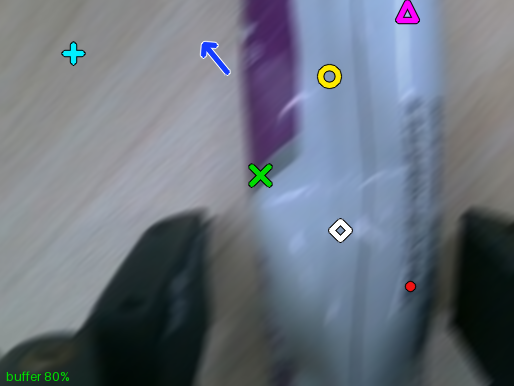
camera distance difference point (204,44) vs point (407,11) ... 3.2 centimeters.
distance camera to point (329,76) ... 8.9 centimeters.
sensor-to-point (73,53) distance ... 12.0 centimeters.
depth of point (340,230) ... 8.7 centimeters.
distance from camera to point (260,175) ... 9.4 centimeters.
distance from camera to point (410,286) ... 8.6 centimeters.
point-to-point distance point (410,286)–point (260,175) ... 3.0 centimeters.
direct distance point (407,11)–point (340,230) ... 3.5 centimeters.
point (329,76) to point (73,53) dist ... 6.0 centimeters.
